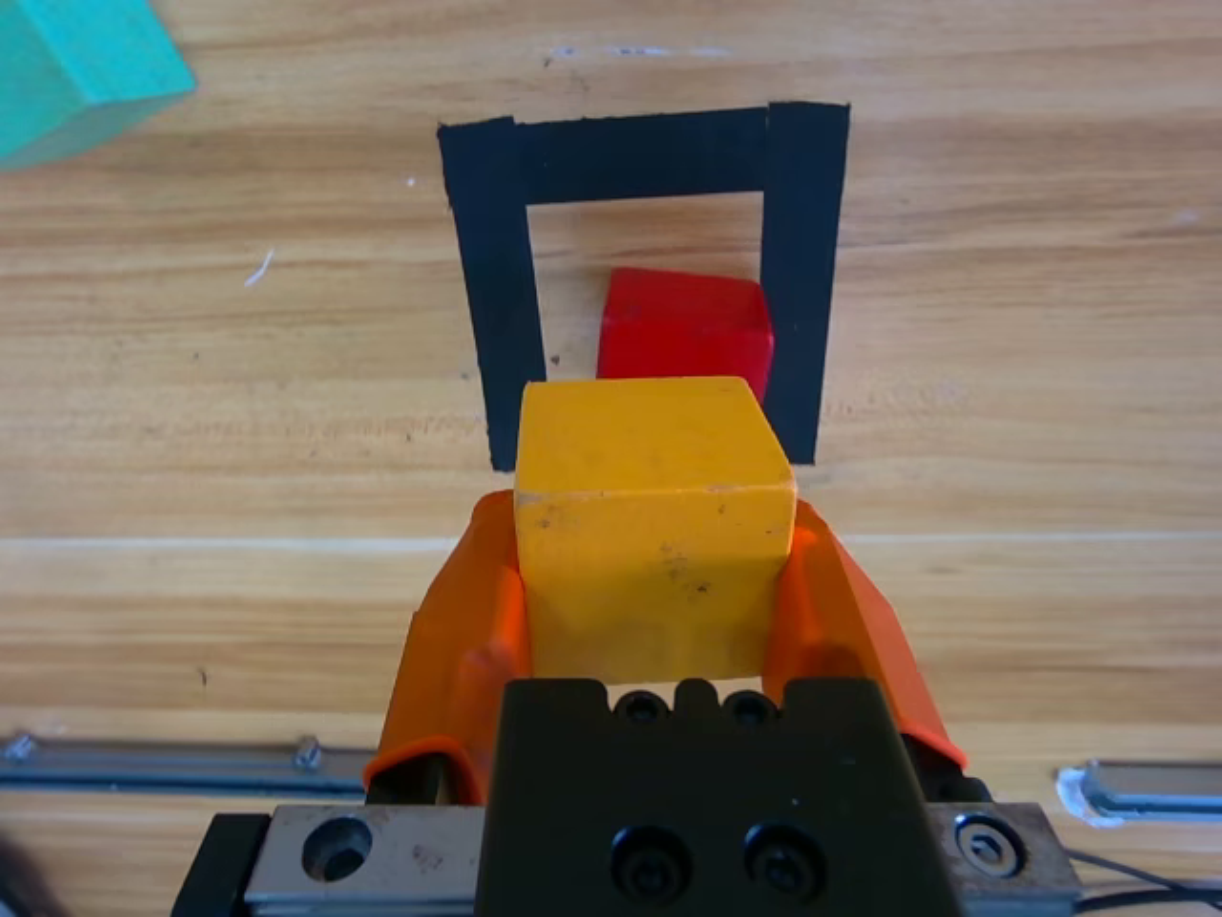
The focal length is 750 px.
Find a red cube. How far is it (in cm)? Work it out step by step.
Location: (686, 331)
Edge pixels: (602, 318), (774, 342)
Apparent size = √((774 - 602)² + (342 - 318)²) = 174 px
Actual size ≈ 4.0 cm
Depth = focal length × actual size / apparent size = 750 × 4.0 / 174 = 17.2 cm
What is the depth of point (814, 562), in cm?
12.1
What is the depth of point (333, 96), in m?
0.187
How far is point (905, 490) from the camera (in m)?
0.237
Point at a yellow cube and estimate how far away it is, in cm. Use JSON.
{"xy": [653, 522], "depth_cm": 11.9}
